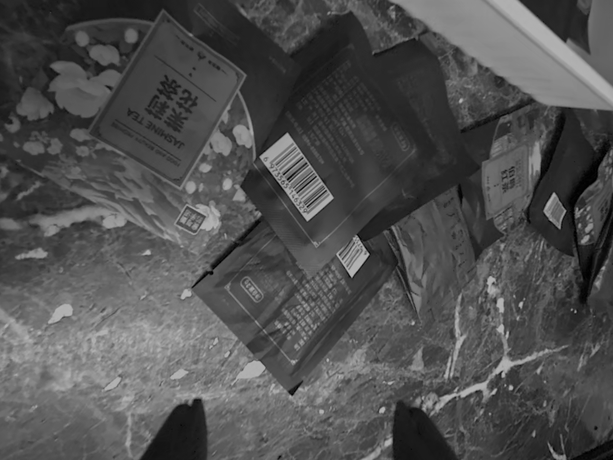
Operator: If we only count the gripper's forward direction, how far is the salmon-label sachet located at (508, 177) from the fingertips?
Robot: 7 inches.
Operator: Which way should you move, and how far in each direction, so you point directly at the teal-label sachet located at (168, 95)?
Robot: Left: 2 inches, then up: 2 inches.
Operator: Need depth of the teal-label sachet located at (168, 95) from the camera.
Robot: 6 inches.
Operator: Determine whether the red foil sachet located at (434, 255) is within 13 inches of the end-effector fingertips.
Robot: Yes.
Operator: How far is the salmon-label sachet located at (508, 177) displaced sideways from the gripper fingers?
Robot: Right: 5 inches.
